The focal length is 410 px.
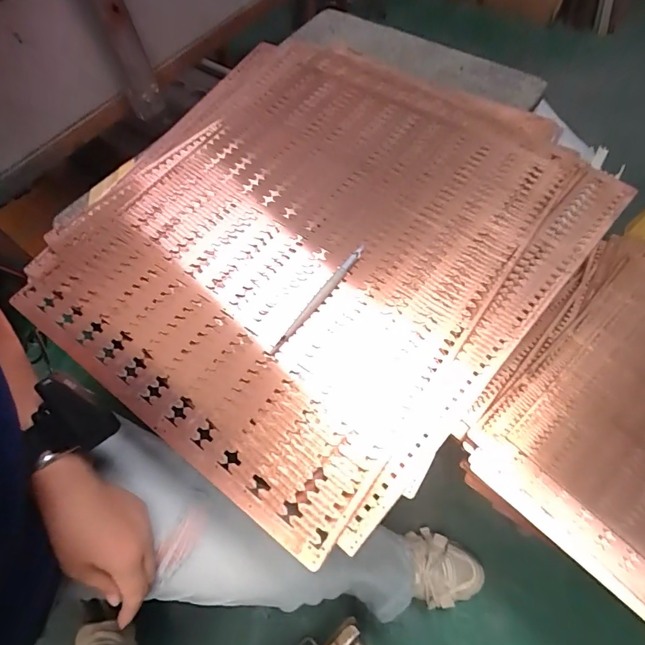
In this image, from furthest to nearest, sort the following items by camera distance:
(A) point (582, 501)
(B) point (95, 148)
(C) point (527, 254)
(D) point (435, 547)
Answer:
(B) point (95, 148) > (D) point (435, 547) > (A) point (582, 501) > (C) point (527, 254)

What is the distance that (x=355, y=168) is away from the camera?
48.7cm

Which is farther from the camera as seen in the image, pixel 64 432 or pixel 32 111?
pixel 32 111

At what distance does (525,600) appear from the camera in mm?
705

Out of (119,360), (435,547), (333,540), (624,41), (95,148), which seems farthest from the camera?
(624,41)

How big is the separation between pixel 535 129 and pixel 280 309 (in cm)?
39.0

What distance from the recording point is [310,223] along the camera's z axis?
458 mm

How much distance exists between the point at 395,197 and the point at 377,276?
114 millimetres

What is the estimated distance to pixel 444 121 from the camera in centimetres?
52.7

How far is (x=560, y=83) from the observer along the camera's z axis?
1145 millimetres

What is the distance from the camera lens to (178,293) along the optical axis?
1.384ft

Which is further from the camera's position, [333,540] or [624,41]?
[624,41]

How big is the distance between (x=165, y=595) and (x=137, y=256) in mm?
355

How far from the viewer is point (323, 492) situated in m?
0.328

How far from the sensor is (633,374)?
24.25 inches

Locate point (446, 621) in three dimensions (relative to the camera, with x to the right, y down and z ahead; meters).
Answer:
(0.218, 0.525, 0.719)

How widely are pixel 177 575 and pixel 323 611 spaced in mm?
480

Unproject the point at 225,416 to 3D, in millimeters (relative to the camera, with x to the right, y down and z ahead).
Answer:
(-86, 83, 361)

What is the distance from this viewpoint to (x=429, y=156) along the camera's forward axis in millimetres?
488

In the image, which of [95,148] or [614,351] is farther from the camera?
[95,148]

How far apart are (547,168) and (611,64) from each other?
89.0 cm

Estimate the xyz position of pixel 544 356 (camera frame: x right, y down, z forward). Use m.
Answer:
(0.348, 0.054, 0.642)

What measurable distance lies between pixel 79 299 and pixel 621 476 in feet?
2.322
